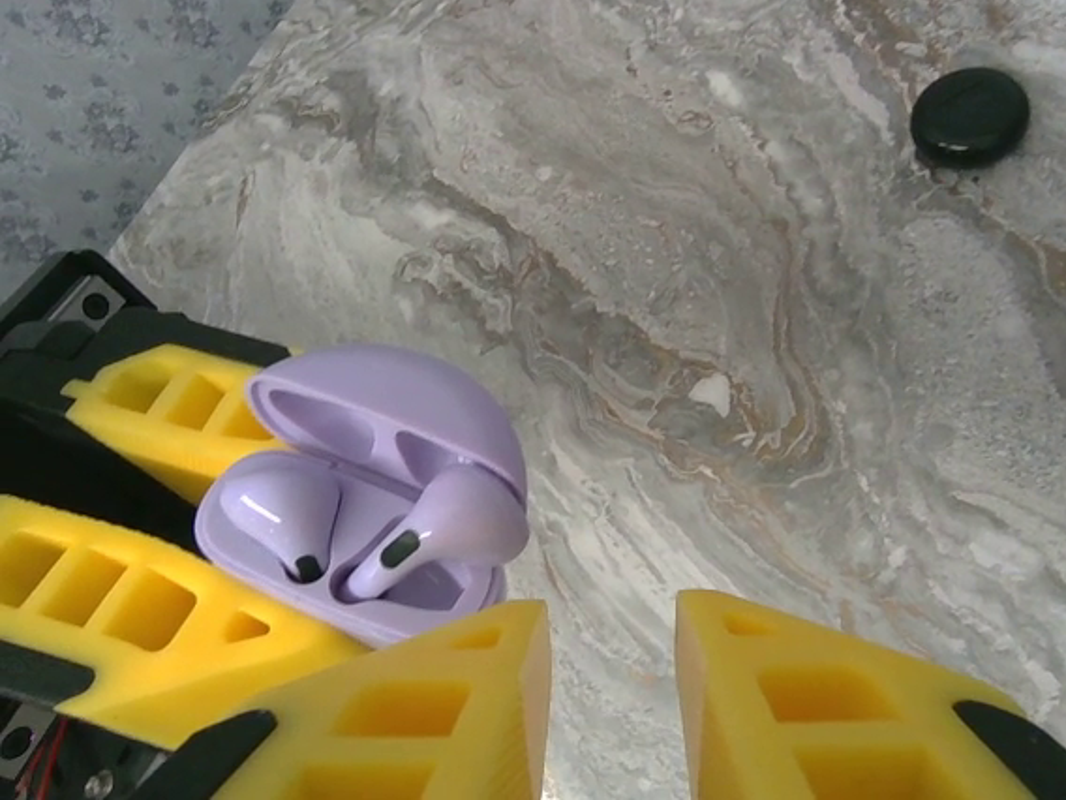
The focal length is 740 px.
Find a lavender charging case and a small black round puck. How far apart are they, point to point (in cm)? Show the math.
Lavender charging case: pixel (381, 415), depth ≈ 10.6 cm
Small black round puck: pixel (969, 119), depth ≈ 32.0 cm
Difference across the image ≈ 22.3 cm
Depth difference = 32.0 - 10.6 = 21.4 cm
Total distance = √(difference across the image² + depth difference²) = √(22.3² + 21.4²) = 30.9 cm
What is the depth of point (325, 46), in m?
0.58
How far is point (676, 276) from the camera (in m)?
0.37
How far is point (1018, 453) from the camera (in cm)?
28.1
